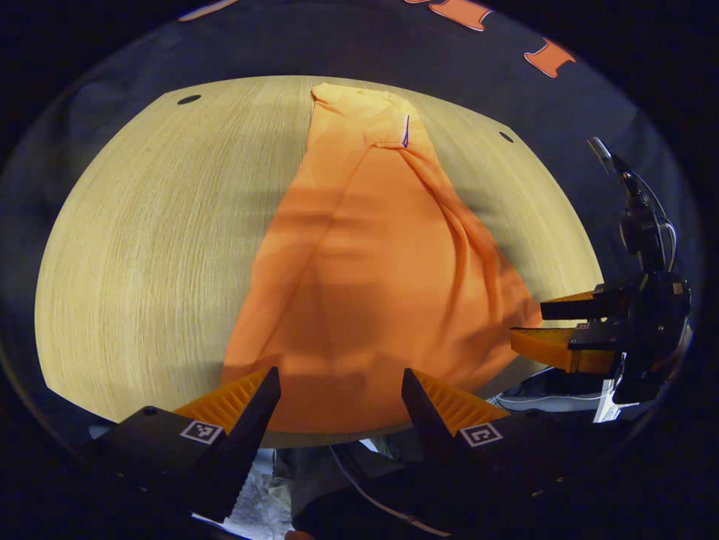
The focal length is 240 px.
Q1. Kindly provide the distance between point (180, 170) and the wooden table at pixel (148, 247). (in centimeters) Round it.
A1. 12 cm

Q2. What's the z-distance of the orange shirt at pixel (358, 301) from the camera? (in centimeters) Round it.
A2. 19 cm

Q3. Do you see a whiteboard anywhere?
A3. No

